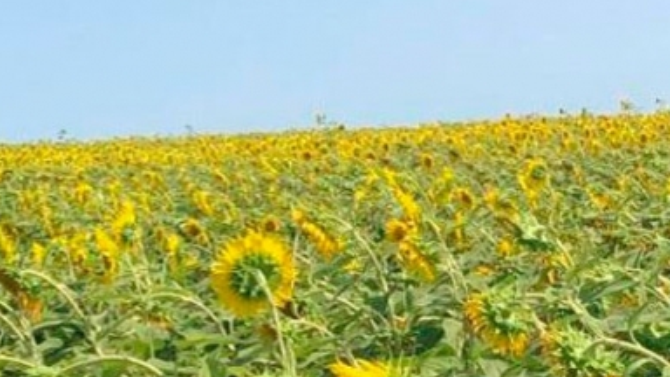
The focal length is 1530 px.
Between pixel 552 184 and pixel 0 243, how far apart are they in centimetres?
466

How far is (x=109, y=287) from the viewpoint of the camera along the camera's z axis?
5068 mm

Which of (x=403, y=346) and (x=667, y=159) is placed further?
(x=667, y=159)

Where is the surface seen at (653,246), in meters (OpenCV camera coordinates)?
(1.33, 0.24, 6.30)

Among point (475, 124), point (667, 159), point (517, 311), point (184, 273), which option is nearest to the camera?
point (517, 311)

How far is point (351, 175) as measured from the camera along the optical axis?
480 inches

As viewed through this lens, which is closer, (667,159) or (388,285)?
(388,285)

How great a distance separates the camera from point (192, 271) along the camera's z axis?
6.58 metres

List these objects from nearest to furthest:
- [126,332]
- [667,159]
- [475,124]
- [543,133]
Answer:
[126,332], [667,159], [543,133], [475,124]

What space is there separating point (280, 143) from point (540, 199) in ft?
37.6

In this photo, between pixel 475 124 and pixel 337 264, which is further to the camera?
pixel 475 124

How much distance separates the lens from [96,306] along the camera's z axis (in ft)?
18.6

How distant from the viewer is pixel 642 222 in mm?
7669

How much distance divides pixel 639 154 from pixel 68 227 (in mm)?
5483

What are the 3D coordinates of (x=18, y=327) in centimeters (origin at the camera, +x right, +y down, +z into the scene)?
(-102, 45, 495)

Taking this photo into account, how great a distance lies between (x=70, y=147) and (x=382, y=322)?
20.8 m

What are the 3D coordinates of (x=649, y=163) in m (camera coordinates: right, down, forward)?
(2.32, -0.19, 11.17)

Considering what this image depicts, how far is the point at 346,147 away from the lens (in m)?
16.6

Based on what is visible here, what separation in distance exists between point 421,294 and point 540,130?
532 inches

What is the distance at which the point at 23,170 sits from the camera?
15.8 meters

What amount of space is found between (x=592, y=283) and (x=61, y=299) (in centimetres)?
209

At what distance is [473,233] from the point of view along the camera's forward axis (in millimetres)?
6786

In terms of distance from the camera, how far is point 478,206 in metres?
7.75
